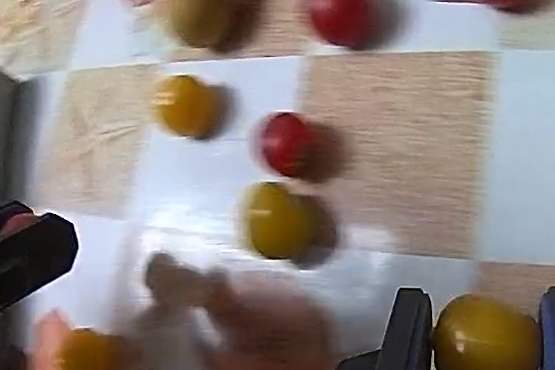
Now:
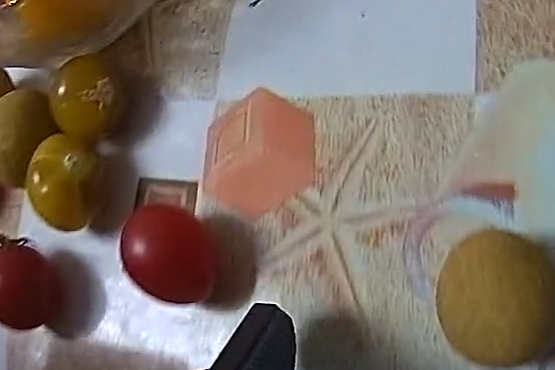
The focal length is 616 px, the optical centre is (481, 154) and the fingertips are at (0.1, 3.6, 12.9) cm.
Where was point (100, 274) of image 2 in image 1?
[408, 5]
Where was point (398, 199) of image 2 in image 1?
out of view
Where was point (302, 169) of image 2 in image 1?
out of view
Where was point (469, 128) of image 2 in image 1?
out of view
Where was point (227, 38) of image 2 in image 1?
out of view
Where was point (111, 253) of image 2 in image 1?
out of view
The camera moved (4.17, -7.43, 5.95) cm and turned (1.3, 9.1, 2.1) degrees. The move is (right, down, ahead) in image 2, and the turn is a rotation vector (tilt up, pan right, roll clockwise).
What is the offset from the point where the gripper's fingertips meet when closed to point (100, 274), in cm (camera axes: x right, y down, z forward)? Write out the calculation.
In image 1: (408, 5)
Lens distortion: too large to triangulate
Estimated depth: about 13.4 cm
Right of the camera: about -9.8 cm
Down from the camera: about 3.1 cm
Offset = (right, down, depth) - fingertips = (-9.8, 3.1, 13.4) - (0.1, 3.6, 12.9) = (-9.9, -0.5, 0.5) cm
Is that point where the fingertips would close? no
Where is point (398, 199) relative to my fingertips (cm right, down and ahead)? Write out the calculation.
In image 1: out of view, so can't triangulate
Estimated depth: about 13.5 cm
Right of the camera = (x - centre x) * depth / focal length = (398 - 481) * 13.5 / 616 = -1.8 cm
Down from the camera = (y - centre y) * depth / focal length = (199 - 154) * 13.5 / 616 = 1.0 cm
Offset = (right, down, depth) - fingertips = (-1.8, 1.0, 13.5) - (0.1, 3.6, 12.9) = (-1.9, -2.6, 0.6) cm
Is that point where the fingertips would close? no
